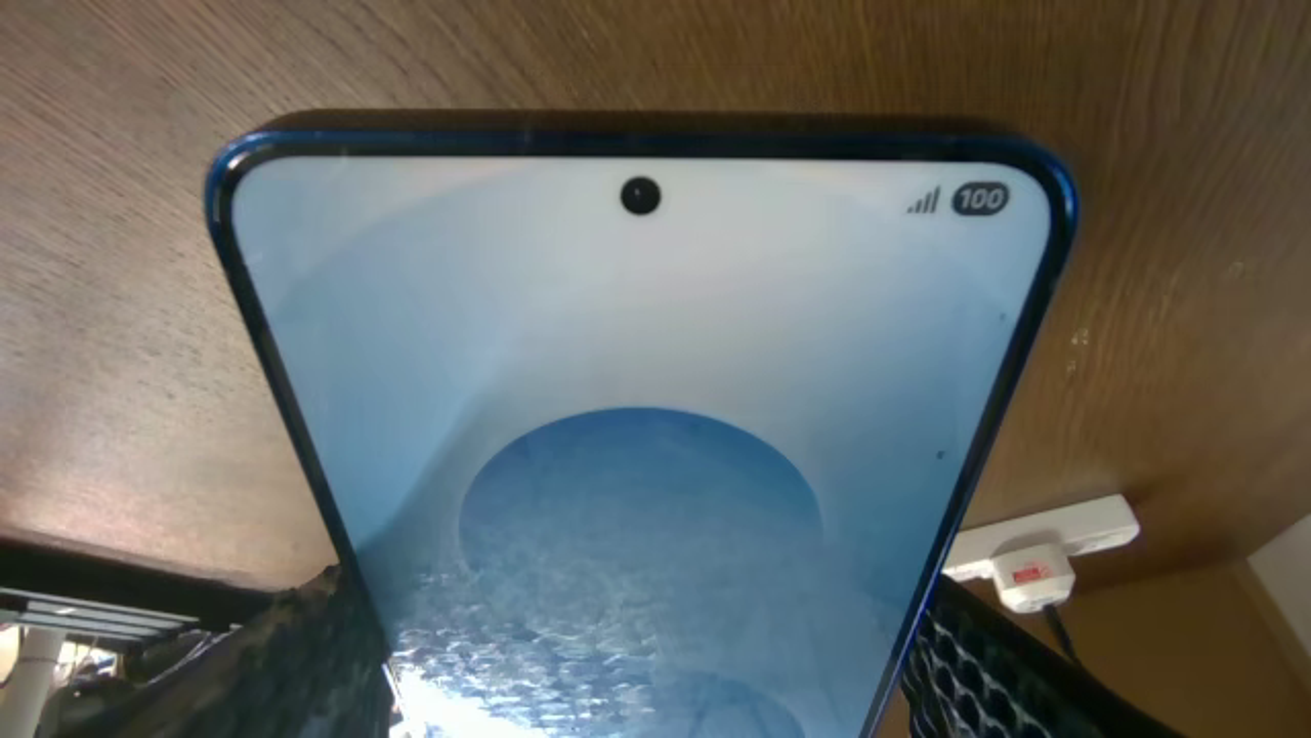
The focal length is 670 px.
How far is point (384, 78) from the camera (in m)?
0.146
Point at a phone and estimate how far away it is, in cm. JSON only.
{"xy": [644, 337], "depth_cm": 6.3}
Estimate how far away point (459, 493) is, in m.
0.073
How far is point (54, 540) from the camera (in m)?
0.319
